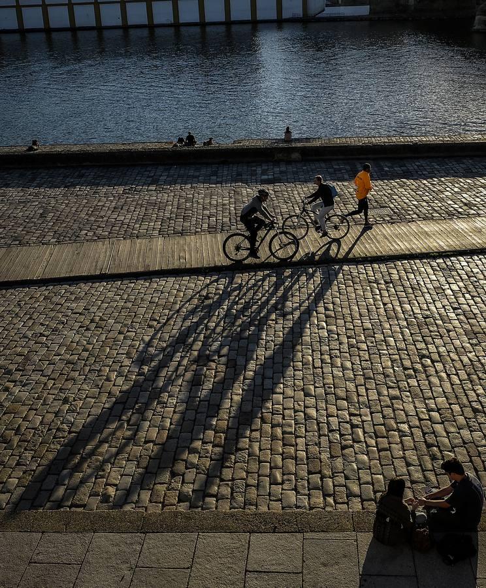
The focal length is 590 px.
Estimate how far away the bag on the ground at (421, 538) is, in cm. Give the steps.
Edge pixels: (422, 527), (422, 552)
Physical size ≈ 25.9 cm
Size in the image = 552 - 527 = 25 px
Distance = focal length · physical size / size in the image = 590 · 25.9 / 25 = 611.2 cm
